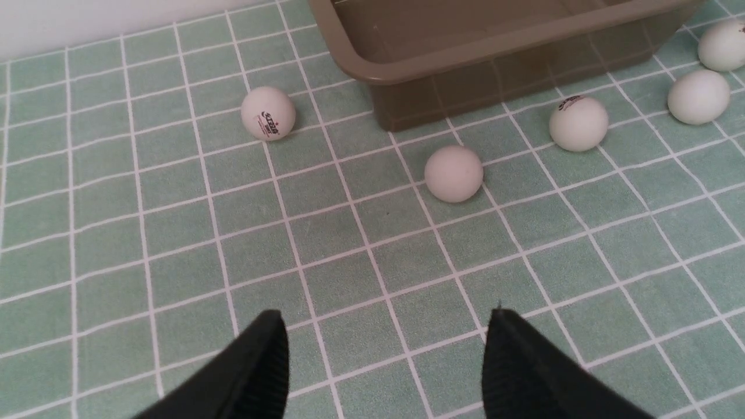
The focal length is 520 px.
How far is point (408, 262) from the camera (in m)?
0.35
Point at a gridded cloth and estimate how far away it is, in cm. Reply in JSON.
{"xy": [184, 226], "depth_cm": 36.8}
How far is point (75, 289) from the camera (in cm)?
34.4
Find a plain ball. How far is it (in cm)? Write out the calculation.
Position in the image: (454, 169)
Edges: (424, 174), (483, 174)
Size in pixels = 483 - 424 = 59 px
True size ~ 3.9 cm
Distance = focal length * true size / size in pixels = 520 * 3.9 / 59 = 34.4 cm
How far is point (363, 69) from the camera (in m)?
0.32
